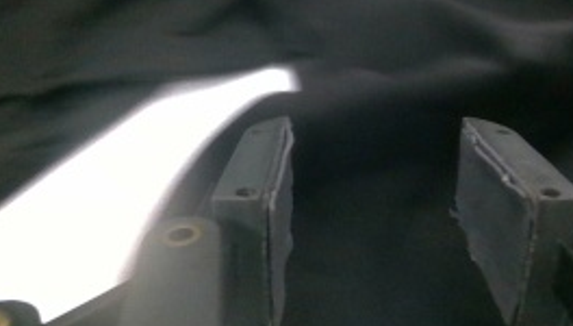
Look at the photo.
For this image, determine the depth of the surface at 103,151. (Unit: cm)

I'd estimate 17.3 cm.

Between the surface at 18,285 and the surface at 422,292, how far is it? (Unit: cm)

That's roughly 12.0 cm.

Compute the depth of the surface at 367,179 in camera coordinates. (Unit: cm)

Depth: 13.9 cm.

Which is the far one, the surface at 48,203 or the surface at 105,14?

The surface at 105,14 is deeper.

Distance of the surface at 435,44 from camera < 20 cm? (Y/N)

Y

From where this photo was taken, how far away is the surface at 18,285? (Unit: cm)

Maybe 15.4 cm.

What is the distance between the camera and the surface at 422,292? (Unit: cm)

10.9 cm, roughly.

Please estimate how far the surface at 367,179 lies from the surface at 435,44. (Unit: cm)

Best guess: 5.9 cm.

